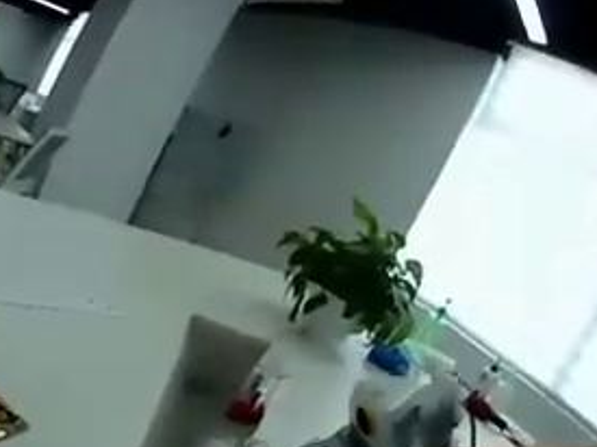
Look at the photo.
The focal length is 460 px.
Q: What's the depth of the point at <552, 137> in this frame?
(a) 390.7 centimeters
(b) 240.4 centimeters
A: b
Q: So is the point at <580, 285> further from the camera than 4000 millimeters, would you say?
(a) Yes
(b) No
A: b
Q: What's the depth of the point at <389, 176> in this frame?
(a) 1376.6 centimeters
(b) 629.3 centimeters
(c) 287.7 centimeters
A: c
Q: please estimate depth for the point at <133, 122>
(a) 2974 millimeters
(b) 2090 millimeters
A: a
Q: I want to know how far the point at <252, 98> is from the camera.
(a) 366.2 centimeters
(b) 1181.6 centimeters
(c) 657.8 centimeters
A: a
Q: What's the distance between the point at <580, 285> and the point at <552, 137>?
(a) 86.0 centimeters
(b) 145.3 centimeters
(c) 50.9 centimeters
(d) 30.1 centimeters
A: a
